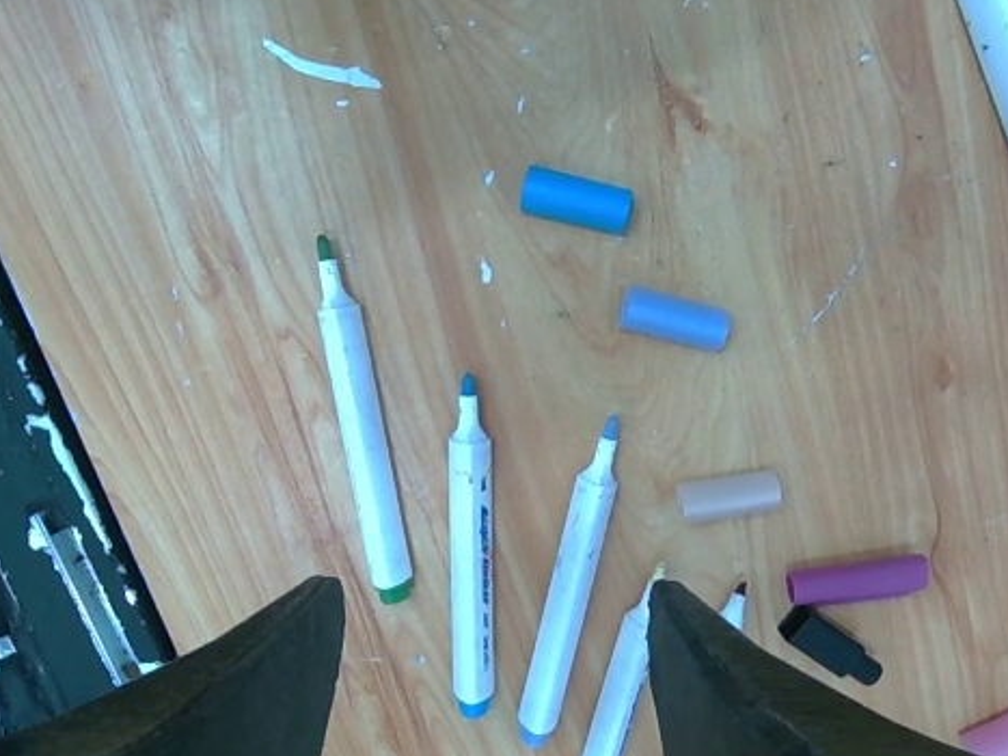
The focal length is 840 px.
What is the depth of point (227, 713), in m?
0.093
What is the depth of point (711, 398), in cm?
25.6
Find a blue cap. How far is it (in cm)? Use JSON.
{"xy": [551, 195], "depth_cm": 23.2}
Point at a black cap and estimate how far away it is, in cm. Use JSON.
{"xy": [806, 629], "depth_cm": 26.3}
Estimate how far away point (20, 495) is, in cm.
26.8
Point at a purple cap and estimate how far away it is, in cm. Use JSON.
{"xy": [892, 575], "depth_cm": 26.0}
